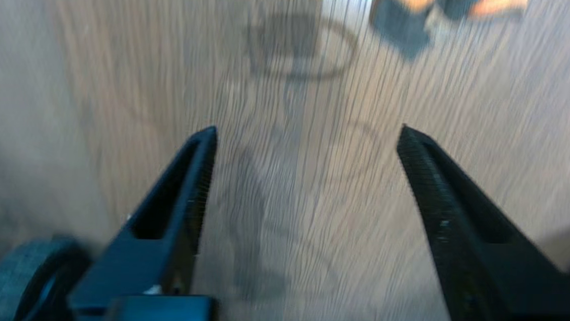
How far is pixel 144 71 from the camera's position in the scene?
33.2cm

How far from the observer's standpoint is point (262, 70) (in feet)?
1.06

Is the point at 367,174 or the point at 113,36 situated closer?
the point at 113,36

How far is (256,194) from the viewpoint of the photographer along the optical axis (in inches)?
16.22

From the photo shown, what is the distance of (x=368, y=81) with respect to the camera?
0.32 m

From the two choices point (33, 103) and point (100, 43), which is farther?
point (33, 103)

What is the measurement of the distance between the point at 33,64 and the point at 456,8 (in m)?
0.41

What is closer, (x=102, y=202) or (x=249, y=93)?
(x=249, y=93)

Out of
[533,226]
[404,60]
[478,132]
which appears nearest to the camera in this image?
[404,60]

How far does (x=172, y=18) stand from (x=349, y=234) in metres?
0.33

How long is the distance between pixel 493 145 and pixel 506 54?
10.2 cm

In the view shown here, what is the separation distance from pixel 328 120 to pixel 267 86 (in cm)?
7.5

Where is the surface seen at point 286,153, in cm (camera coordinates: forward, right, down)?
(37.6, 0.1, -0.8)

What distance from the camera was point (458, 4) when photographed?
24.6cm

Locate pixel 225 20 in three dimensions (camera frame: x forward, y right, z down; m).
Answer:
(0.300, -0.057, -0.132)

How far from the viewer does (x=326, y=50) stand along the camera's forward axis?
0.31 meters

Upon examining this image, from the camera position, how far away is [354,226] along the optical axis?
43.2 centimetres

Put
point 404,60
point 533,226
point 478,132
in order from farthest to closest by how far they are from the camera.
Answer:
point 533,226
point 478,132
point 404,60

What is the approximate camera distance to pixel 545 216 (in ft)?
1.35

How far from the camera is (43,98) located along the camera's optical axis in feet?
1.17

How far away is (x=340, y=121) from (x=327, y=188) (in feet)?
0.30

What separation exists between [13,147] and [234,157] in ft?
0.91

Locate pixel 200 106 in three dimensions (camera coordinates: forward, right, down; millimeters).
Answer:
(350, -92, -58)
